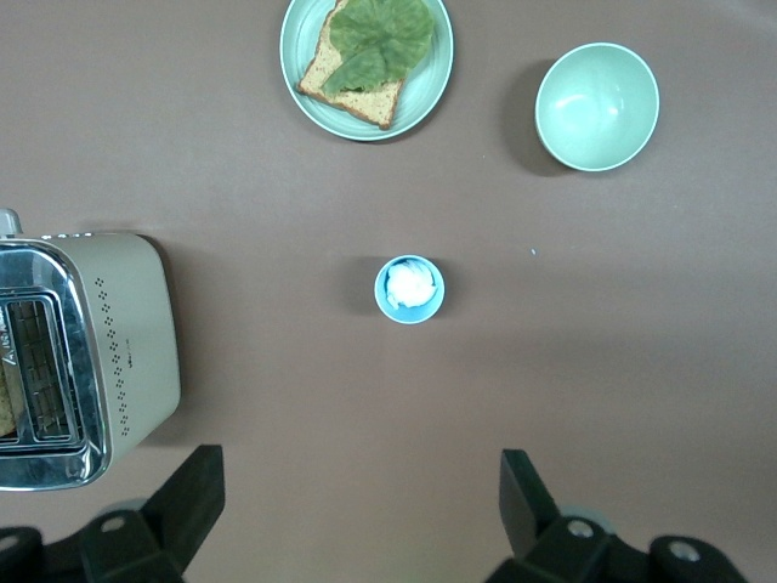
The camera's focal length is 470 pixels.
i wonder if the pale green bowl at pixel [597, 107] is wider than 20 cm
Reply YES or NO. NO
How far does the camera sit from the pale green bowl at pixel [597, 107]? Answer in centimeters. about 55.0 cm
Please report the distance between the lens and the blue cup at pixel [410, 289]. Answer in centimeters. about 57.9 cm
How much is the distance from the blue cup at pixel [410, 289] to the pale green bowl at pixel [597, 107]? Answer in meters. about 0.308 m
